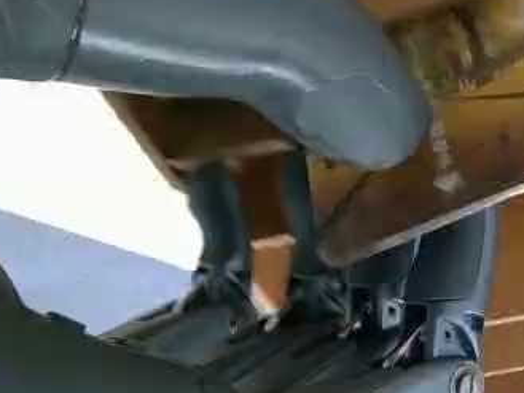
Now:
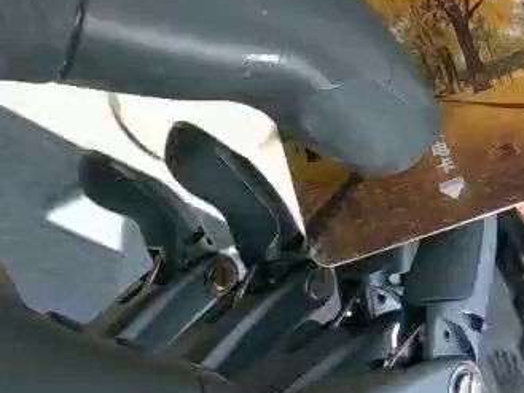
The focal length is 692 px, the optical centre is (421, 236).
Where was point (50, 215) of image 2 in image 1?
hidden
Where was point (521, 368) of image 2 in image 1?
out of view
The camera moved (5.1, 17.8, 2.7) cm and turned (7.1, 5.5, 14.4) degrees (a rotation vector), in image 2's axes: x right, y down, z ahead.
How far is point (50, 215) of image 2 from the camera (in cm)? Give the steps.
Same point in image 1: hidden, so can't triangulate
Depth ≈ 159.2 cm
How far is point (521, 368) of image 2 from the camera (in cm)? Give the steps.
Same point in image 1: out of view, so can't triangulate
Depth ≈ 205.5 cm
